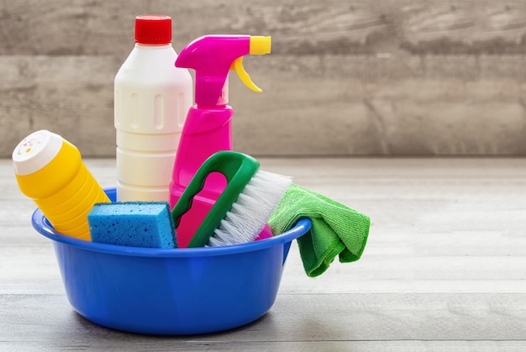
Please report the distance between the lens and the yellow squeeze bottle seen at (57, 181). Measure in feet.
around 4.4ft
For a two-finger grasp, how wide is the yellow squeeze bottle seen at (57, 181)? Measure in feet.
around 0.2ft
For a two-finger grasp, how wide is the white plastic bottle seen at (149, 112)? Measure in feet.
around 0.3ft
